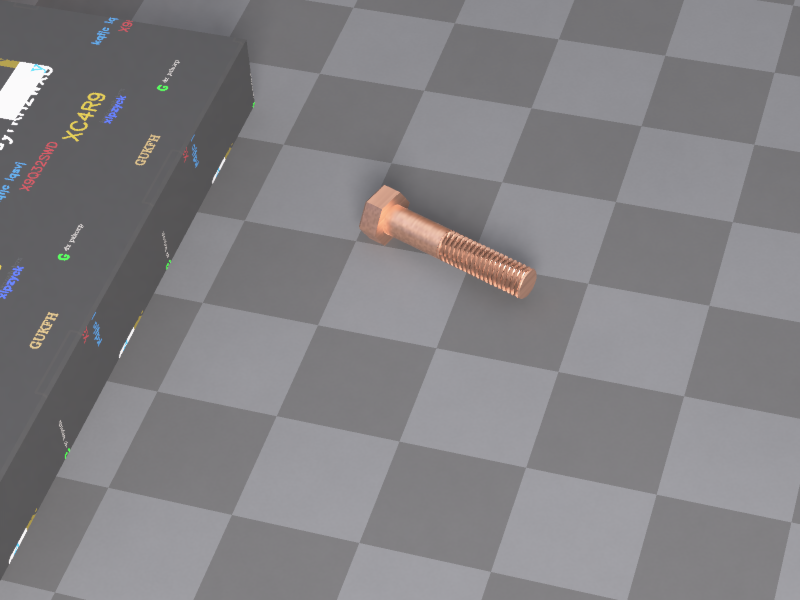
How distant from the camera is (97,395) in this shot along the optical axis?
0.472 m

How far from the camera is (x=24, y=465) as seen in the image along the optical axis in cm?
43.9

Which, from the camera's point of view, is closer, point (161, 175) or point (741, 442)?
point (741, 442)

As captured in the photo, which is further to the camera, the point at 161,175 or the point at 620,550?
the point at 161,175

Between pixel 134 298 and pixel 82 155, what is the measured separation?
0.132 ft

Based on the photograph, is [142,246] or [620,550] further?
[142,246]

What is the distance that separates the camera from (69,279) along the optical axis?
468 millimetres

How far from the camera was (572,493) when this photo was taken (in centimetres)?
44.8

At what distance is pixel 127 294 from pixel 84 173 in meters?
0.035

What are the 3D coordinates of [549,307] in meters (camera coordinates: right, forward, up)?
(0.036, 0.487, -0.002)

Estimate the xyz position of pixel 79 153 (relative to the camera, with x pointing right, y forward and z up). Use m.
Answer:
(-0.078, 0.498, 0.036)

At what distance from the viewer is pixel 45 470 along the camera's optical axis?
1.478ft

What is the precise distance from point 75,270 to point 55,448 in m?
0.043

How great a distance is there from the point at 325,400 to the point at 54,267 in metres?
0.070

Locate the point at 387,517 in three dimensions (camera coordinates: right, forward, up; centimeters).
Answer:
(-0.3, 44.5, -4.7)

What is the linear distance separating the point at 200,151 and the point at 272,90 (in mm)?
46

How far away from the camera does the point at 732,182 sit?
1.685 ft

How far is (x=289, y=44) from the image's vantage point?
22.05 inches

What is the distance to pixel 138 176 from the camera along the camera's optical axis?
49.1 centimetres

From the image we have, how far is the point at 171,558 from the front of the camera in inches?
17.34

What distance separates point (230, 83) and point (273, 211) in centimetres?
3.5
